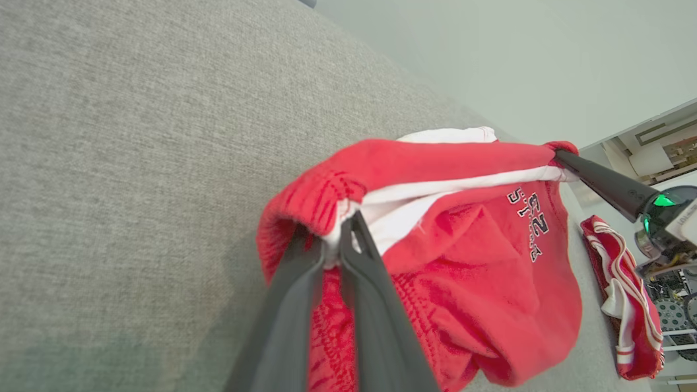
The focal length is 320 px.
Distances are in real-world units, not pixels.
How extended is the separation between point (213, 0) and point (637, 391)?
1.931ft

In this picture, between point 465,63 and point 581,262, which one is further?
point 465,63

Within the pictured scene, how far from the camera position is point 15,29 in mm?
99

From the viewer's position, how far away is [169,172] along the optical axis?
0.385 feet

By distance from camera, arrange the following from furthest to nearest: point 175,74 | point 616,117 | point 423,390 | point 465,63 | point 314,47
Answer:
point 616,117, point 465,63, point 314,47, point 175,74, point 423,390

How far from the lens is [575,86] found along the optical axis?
79.9 centimetres

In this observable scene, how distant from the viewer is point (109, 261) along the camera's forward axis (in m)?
0.09

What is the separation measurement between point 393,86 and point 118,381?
0.869ft

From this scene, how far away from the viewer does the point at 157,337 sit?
0.314 feet

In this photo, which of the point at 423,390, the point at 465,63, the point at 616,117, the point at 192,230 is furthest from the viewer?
the point at 616,117

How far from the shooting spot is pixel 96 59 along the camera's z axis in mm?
115

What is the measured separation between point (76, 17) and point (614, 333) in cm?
57.2

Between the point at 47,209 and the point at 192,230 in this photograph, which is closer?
the point at 47,209

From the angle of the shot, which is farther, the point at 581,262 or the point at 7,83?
the point at 581,262

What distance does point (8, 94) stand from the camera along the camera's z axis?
0.299ft

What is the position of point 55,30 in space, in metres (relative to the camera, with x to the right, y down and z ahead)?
(-0.110, -0.063, 0.108)

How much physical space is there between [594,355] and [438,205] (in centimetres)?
29.5

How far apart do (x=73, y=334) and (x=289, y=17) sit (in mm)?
213

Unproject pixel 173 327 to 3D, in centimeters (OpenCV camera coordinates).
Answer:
(-5.7, 4.3, 9.9)

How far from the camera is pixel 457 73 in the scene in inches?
28.38

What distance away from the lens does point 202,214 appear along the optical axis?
11.9cm

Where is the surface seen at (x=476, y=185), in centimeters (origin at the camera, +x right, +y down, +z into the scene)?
(8.2, -0.7, 21.3)

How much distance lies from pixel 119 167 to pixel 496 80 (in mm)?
810
